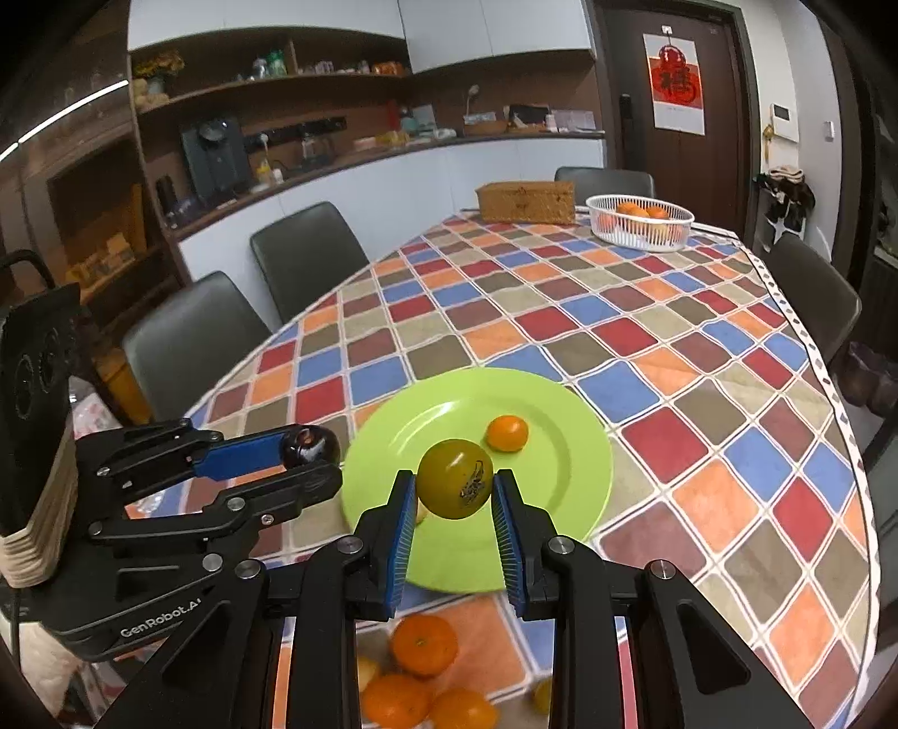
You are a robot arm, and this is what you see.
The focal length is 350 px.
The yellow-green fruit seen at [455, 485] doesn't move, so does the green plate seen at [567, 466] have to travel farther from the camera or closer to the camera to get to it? Closer
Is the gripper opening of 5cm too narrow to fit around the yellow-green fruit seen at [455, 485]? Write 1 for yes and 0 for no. 0
